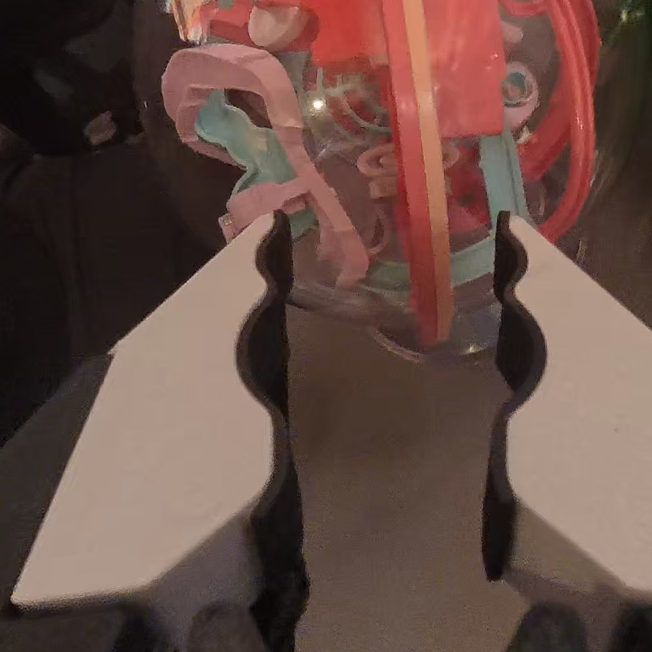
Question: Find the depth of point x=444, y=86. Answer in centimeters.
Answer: 12.8 centimeters.

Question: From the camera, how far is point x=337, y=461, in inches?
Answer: 10.5 inches.

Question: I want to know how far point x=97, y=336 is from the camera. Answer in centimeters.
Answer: 41.9 centimeters.

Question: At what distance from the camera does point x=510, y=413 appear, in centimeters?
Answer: 8.1 centimeters.

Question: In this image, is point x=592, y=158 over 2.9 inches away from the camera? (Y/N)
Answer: Y.

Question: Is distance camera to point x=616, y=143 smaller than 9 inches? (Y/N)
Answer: Y.

